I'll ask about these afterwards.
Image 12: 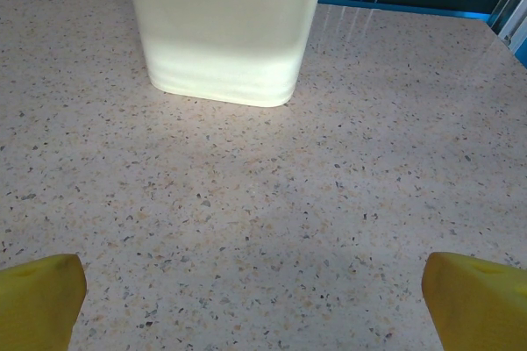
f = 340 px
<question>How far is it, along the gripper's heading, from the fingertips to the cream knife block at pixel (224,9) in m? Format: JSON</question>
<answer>{"estimate_m": 0.155}</answer>
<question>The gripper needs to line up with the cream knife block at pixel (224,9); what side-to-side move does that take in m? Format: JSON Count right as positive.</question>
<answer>{"right_m": -0.016}</answer>
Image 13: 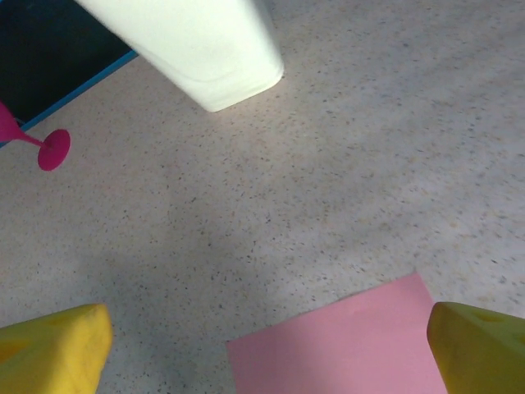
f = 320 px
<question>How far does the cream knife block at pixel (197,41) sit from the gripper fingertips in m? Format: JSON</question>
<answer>{"estimate_m": 0.287}</answer>
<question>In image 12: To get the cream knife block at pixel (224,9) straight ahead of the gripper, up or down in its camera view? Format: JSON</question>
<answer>{"estimate": "up"}</answer>
